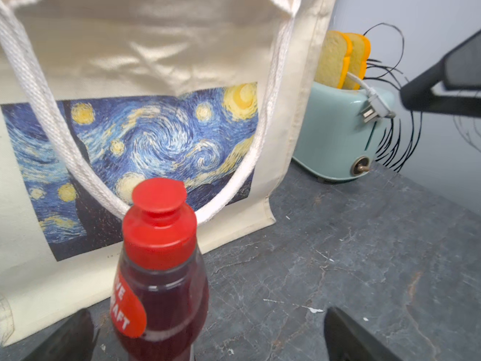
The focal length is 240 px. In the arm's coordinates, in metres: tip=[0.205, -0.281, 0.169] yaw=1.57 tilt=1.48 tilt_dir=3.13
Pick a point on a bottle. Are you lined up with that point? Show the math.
Bottle: pixel (157, 308)
Spot straight below the gripper: (202, 345)
Error right in the picture ≈ -0.020 m
Error up in the picture ≈ 0.001 m
Picture right, in the arm's axes = (cos(yaw), sin(yaw)) = (cos(1.57), sin(1.57)) = (0.001, 1.000)
Picture up, in the arm's axes = (-sin(yaw), cos(yaw)) = (-1.000, 0.001)
Move = error right · picture right + error up · picture up = -0.020 · (0.001, 1.000) + 0.001 · (-1.000, 0.001) = (-0.001, -0.020) m
Target = tip + move = (0.205, -0.281) + (-0.001, -0.020) = (0.204, -0.301) m
Distance to move = √((-0.001)² + (-0.020)²) = 0.02002 m
Lined up (within 0.02 m)? 0.02002 ≥ 0.02, so no
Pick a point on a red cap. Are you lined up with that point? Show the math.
Red cap: pixel (160, 224)
Spot straight below the gripper: (202, 345)
Error right in the picture ≈ -0.020 m
Error up in the picture ≈ 0.011 m
Picture right, in the arm's axes = (cos(yaw), sin(yaw)) = (cos(1.57), sin(1.57)) = (0.001, 1.000)
Picture up, in the arm's axes = (-sin(yaw), cos(yaw)) = (-1.000, 0.001)
Move = error right · picture right + error up · picture up = -0.020 · (0.001, 1.000) + 0.011 · (-1.000, 0.001) = (-0.011, -0.020) m
Target = tip + move = (0.205, -0.281) + (-0.011, -0.020) = (0.194, -0.301) m
Distance to move = √((-0.011)² + (-0.020)²) = 0.023 m
Lined up (within 0.02 m)? 0.023 ≥ 0.02, so no
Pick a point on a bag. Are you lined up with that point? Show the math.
Bag: pixel (177, 64)
Spot straight below the gripper: (202, 345)
Error right in the picture ≈ -0.030 m
Error up in the picture ≈ 0.161 m
Picture right, in the arm's axes = (cos(yaw), sin(yaw)) = (cos(1.57), sin(1.57)) = (0.001, 1.000)
Picture up, in the arm's axes = (-sin(yaw), cos(yaw)) = (-1.000, 0.001)
Move = error right · picture right + error up · picture up = -0.030 · (0.001, 1.000) + 0.161 · (-1.000, 0.001) = (-0.161, -0.030) m
Target = tip + move = (0.205, -0.281) + (-0.161, -0.030) = (0.044, -0.311) m
Distance to move = √((-0.161)² + (-0.030)²) = 0.164 m
Lined up (within 0.02 m)? 0.164 ≥ 0.02, so no
